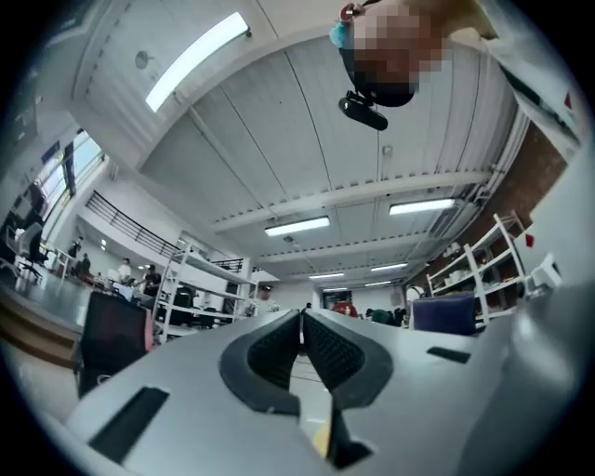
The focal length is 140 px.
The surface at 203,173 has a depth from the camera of 181 centimeters.
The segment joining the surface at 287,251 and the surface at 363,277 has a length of 381 centimeters.
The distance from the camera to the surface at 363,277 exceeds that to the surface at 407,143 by 438 centimeters.
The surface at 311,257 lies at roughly 439 centimeters from the camera.
